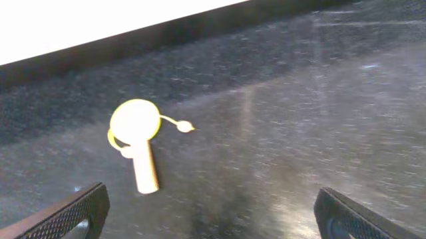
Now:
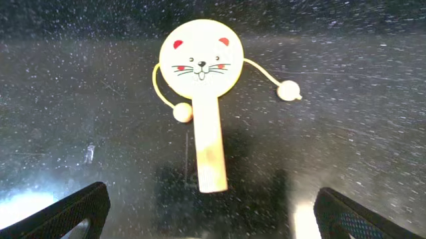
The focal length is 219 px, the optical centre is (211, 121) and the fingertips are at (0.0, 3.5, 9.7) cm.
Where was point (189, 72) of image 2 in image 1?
[128, 128]
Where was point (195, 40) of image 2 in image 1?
[130, 110]
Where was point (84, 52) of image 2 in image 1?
[71, 133]
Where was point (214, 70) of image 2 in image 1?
[141, 124]
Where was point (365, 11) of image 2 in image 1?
[221, 77]
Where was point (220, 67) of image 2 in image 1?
[145, 122]
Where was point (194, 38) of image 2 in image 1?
[129, 109]
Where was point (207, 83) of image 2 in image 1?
[138, 132]
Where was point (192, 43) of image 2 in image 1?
[129, 112]
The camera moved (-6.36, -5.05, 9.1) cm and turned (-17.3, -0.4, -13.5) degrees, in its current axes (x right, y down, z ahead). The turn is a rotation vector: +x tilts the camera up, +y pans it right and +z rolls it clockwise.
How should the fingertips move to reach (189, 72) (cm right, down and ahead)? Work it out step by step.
Same point in image 1: (128, 128)
Lens distortion: small
Without the rotation = (128, 128) rotated by (17.3, 0.4, 13.5) degrees = (134, 40)
Shift in x = 134 - 189 = -55 px
Pixels from centre = 134 - 211 = -77 px
Depth = (focal length · move right - pixels from centre · move ahead) / shift = (219 · (-6.36) - (-77) · 9.1) / (-55) = (-1392.84 - (-700.7)) / (-55) = -692.14 / (-55) = 12.6 cm
Right of the camera = (x - centre x) · depth / focal length = (189 - 211) · 12.6 / 219 = -1.3 cm
Down from the camera = (y - centre y) · depth / focal length = (72 - 121) · 12.6 / 219 = -2.8 cm
From the fingertips = (right, down, depth) - fingertips = (-1.3, -2.8, 12.6) - (0.0, 3.5, 9.7) = (-1.3, -6.3, 2.9) cm
Is that point where the fingertips would close? no
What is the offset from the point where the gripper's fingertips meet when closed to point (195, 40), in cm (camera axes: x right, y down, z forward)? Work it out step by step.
Same point in image 1: (130, 110)
Lens distortion: small
Without the rotation = (130, 110) rotated by (17.3, 0.4, 13.5) degrees = (139, 21)
Shift in x = 139 - 195 = -56 px
Pixels from centre = 139 - 211 = -72 px
Depth = (focal length · move right - pixels from centre · move ahead) / shift = (219 · (-6.36) - (-72) · 9.1) / (-56) = (-1392.84 - (-655.2)) / (-56) = -737.64 / (-56) = 13.2 cm
Right of the camera = (x - centre x) · depth / focal length = (195 - 211) · 13.2 / 219 = -1.0 cm
Down from the camera = (y - centre y) · depth / focal length = (40 - 121) · 13.2 / 219 = -4.9 cm
From the fingertips = (right, down, depth) - fingertips = (-1.0, -4.9, 13.2) - (0.0, 3.5, 9.7) = (-1.0, -8.4, 3.5) cm
Is that point where the fingertips would close? no
